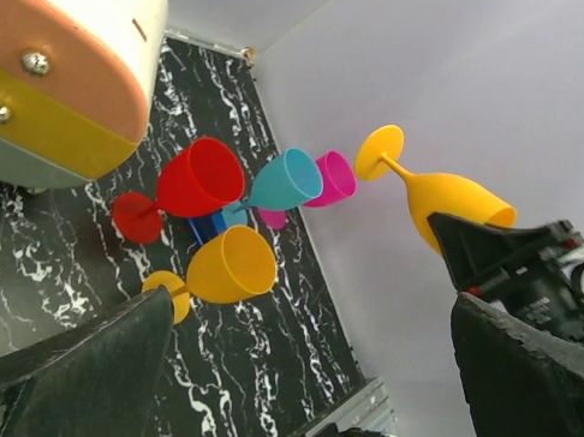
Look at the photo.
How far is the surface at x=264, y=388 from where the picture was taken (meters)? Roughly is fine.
0.71 m

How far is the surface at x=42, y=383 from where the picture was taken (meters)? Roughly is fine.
0.08 m

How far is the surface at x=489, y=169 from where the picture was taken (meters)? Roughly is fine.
0.77 m

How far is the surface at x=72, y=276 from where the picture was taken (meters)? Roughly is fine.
0.55 m

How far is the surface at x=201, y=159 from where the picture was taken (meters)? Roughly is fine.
0.58 m

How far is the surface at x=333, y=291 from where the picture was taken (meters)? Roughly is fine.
0.94 m

